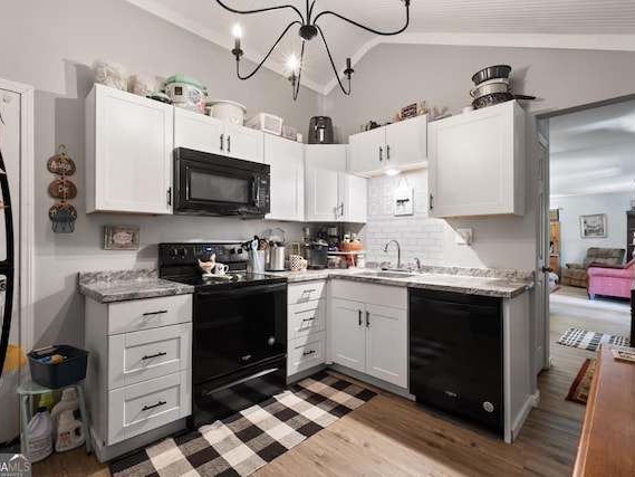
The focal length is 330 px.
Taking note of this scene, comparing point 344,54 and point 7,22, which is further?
point 344,54

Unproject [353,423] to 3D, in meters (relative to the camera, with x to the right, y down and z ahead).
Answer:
(0.24, 1.24, 2.18)

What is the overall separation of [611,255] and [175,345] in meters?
10.6

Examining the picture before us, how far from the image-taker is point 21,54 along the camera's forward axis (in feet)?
6.71

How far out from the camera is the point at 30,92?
2.06 metres

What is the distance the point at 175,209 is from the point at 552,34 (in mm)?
2986

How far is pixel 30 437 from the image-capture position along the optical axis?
1.81 metres

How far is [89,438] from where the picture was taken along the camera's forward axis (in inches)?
74.4

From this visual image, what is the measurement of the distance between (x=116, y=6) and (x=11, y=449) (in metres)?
3.02

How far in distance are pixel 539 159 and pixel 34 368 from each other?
12.3ft

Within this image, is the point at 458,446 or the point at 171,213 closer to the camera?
the point at 458,446

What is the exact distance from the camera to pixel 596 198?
913 centimetres

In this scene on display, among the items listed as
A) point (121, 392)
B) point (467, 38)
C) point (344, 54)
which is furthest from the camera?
point (344, 54)

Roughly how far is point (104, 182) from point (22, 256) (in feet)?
2.18

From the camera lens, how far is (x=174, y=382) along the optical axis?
2.01 meters

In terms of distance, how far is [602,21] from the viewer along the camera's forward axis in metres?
2.08

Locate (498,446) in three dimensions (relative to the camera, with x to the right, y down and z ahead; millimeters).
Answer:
(1083, 1243, 1954)

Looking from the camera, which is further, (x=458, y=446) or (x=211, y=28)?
(x=211, y=28)

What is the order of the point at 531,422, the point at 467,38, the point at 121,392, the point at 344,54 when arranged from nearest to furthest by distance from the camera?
the point at 121,392, the point at 531,422, the point at 467,38, the point at 344,54

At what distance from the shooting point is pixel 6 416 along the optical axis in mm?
1991

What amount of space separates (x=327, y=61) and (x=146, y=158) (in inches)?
94.2

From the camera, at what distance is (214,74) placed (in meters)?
2.98

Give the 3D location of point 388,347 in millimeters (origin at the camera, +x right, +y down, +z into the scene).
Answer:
(556, 850, 2538)
